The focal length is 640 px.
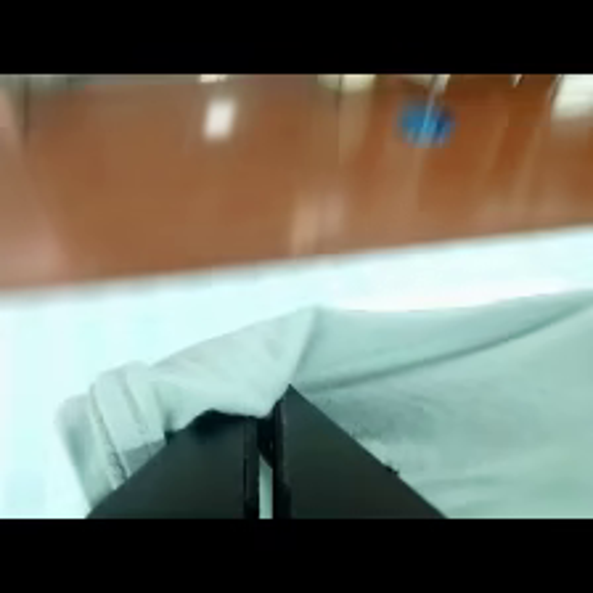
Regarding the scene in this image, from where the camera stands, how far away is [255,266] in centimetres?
94.6

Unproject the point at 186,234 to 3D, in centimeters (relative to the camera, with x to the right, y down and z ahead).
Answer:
(-13.9, -11.3, 98.7)

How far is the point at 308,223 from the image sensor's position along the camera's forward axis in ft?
3.327

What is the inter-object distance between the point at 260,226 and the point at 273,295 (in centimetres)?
14.8

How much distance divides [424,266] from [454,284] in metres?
0.054

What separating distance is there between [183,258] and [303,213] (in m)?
0.214

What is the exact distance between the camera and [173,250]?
962 millimetres

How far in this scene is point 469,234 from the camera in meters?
1.015

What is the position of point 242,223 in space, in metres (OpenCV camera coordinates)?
(-0.054, -0.132, 1.007)

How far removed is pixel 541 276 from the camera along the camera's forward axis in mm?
952

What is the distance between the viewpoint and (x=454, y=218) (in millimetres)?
1041

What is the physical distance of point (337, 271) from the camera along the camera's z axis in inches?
37.26

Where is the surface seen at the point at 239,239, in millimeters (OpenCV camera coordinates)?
(-57, -104, 982)

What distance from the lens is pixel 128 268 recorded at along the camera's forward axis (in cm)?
93.1

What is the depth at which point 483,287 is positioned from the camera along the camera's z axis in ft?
3.061

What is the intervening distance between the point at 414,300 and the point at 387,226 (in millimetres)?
162
